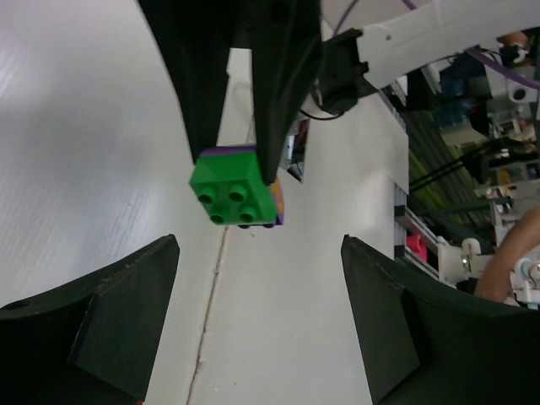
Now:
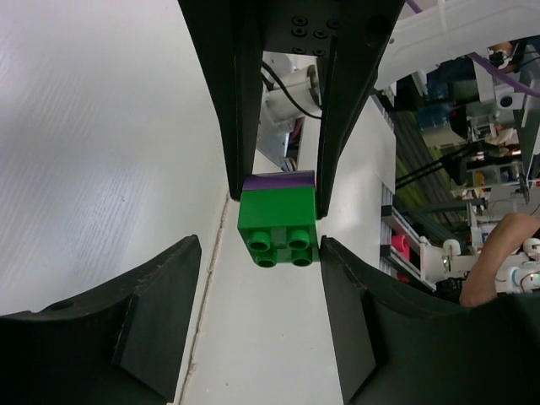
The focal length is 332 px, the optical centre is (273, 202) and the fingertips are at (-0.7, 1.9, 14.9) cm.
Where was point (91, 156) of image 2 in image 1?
[98, 162]
